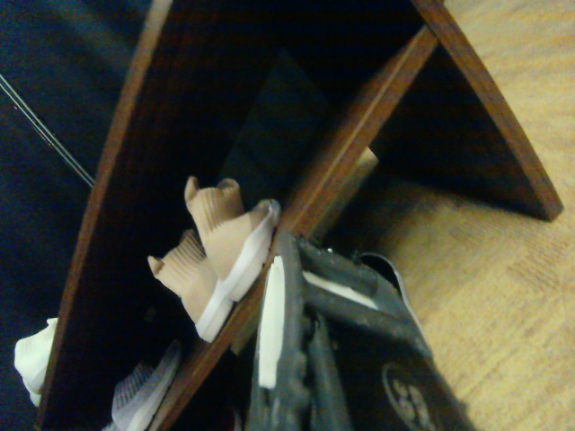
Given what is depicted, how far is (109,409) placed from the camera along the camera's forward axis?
31.4 centimetres

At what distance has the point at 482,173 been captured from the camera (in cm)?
17.7

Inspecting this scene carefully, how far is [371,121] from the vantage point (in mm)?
141

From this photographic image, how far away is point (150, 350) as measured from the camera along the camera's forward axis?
1.170 ft

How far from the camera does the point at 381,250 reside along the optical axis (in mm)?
257

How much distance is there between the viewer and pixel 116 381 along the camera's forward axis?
0.33 m

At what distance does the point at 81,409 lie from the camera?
0.32 metres
